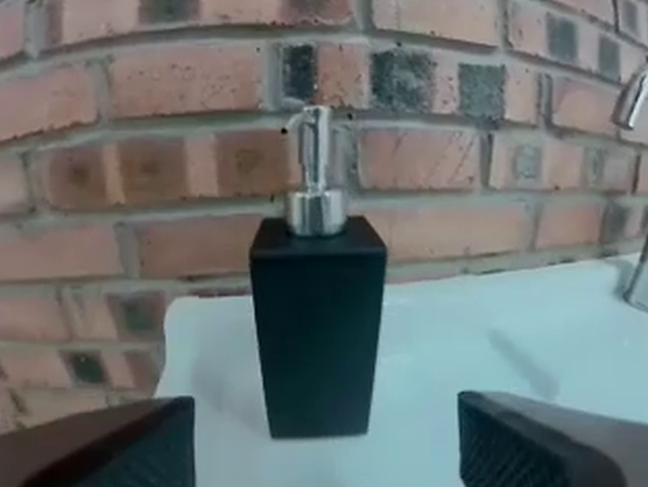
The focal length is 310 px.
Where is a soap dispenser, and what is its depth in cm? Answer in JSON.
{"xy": [315, 260], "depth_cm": 13.8}
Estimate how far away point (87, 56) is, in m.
0.176
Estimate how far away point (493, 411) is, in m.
0.065
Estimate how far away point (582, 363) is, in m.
0.224
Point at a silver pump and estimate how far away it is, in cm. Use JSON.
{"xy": [315, 212], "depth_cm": 15.0}
